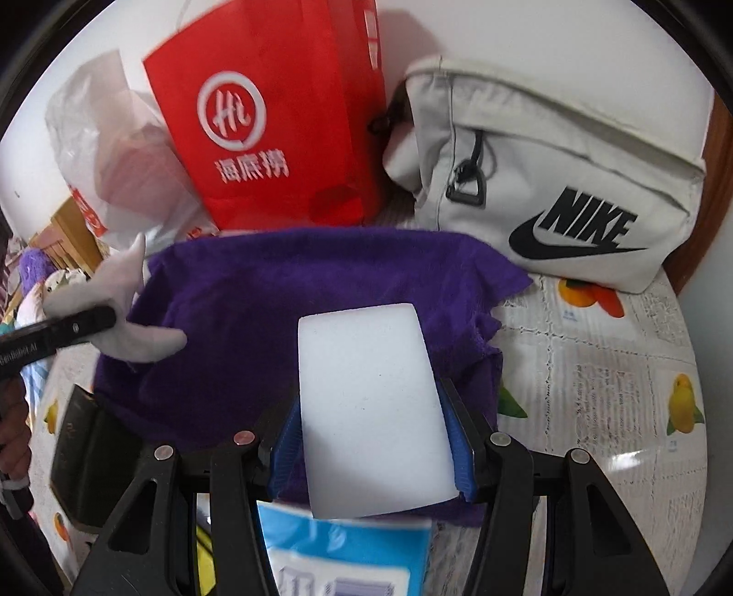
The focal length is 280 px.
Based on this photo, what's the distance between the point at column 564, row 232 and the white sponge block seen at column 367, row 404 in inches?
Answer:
8.1
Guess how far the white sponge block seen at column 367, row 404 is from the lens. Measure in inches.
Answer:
3.8
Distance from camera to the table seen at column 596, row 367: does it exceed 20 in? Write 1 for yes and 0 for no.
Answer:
0
